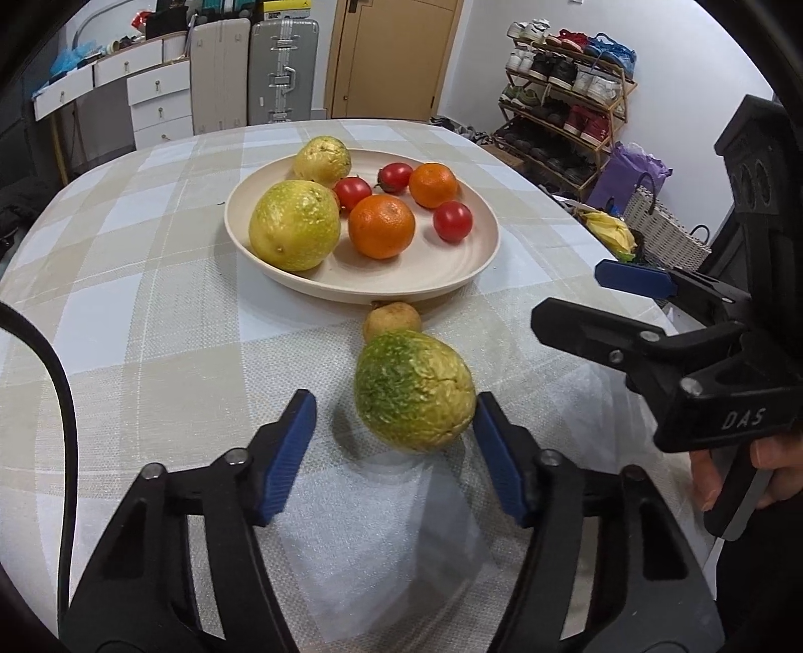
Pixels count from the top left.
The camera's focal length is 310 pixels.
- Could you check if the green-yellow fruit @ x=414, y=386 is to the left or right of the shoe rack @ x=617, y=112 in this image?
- left
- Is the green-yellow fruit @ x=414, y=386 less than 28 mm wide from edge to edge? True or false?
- false
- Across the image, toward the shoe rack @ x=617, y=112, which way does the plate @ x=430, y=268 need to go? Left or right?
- right
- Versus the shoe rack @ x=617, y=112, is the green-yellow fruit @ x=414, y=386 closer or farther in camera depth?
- closer
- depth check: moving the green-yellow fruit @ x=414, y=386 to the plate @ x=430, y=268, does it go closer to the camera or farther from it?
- farther
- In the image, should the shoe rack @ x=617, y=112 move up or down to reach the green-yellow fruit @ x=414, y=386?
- down
